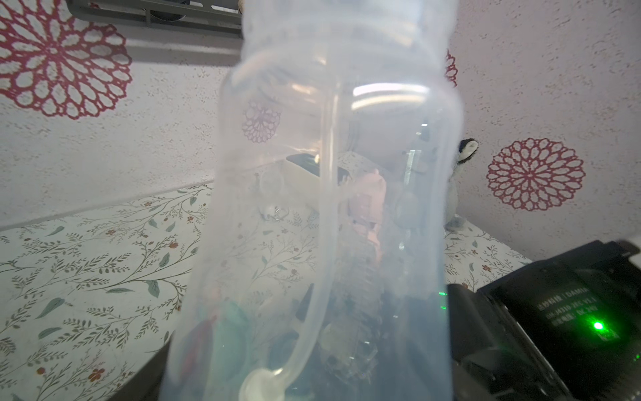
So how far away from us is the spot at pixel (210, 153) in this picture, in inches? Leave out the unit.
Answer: 24.0
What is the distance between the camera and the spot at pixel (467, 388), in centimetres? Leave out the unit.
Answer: 6.1
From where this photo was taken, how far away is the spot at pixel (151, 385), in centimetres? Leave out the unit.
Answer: 6.1
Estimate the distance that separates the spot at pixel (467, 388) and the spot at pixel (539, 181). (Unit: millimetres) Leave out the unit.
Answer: 702
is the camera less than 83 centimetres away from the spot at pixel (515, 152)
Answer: yes
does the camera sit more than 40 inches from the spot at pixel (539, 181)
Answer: no
